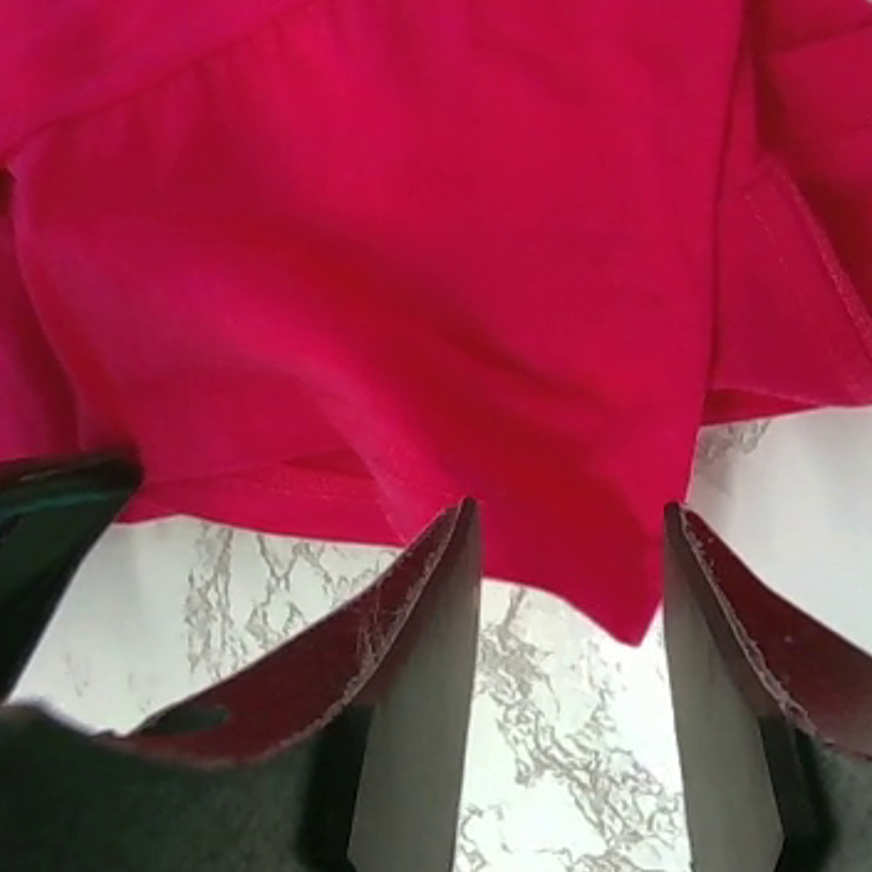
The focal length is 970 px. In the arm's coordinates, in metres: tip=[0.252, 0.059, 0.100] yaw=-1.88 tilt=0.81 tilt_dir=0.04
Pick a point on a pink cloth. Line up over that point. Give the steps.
Pink cloth: pixel (382, 159)
Where the gripper would land: (674, 455)
Offset right in the picture ≈ -0.073 m
Offset up in the picture ≈ 0.067 m
Picture right, in the arm's axes = (cos(yaw), sin(yaw)) = (cos(-1.88), sin(-1.88)) = (-0.304, -0.953)
Picture up, in the arm's axes = (-sin(yaw), cos(yaw)) = (0.953, -0.304)
Move = offset right × picture right + offset up × picture up = -0.073 × (-0.304, -0.953) + 0.067 × (0.953, -0.304) = (0.086, 0.049) m
New position = tip + move = (0.252, 0.059) + (0.086, 0.049) = (0.338, 0.108) m
Length of the move = √(0.086² + 0.049²) = 0.099 m
Lined up to begin with (within 0.02 m)? 0.099 ≥ 0.02, so no
